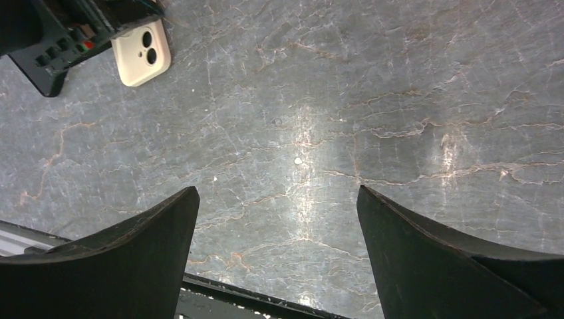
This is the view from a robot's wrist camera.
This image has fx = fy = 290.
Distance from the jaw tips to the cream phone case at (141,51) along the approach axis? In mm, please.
Around 204 mm forward.
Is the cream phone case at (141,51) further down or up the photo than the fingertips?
The cream phone case at (141,51) is further up in the photo.
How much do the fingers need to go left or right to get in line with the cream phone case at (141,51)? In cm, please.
Just about 14.5 cm to the left.
